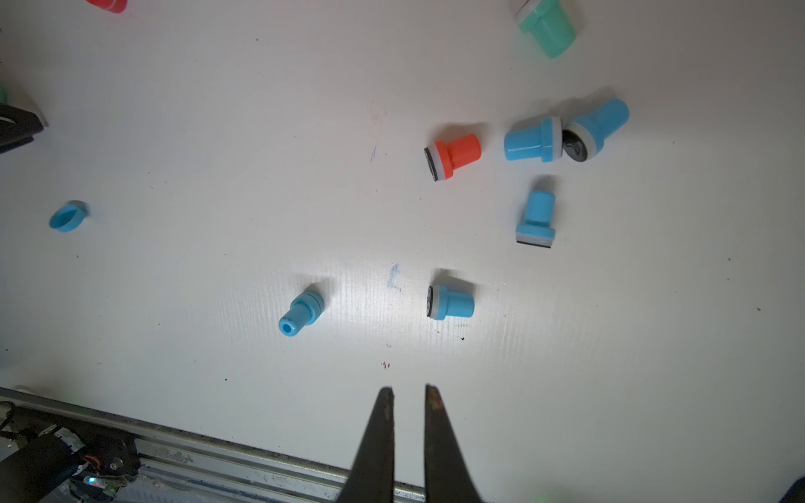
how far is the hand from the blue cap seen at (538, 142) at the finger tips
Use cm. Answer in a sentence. The blue cap seen at (538, 142) lies roughly 16.5 cm from the fingertips.
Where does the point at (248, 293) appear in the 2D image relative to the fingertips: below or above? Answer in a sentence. In the 2D image, the point at (248, 293) is above the fingertips.
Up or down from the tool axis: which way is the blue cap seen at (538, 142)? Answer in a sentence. For pointing at the blue cap seen at (538, 142), the required vertical shift in gripper coordinates is up.
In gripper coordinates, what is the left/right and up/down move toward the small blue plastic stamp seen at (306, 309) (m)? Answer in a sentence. The in-plane displacement from the gripper axis to the small blue plastic stamp seen at (306, 309) amounts to 0.090 m to the left and 0.067 m down.
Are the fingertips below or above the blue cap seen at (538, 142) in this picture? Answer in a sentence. In the picture, the fingertips are below the blue cap seen at (538, 142).
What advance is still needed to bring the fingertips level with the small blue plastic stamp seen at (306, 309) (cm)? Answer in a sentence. The small blue plastic stamp seen at (306, 309) lies ahead of the gripper tips, along the gripper axis, by 13.3 cm.
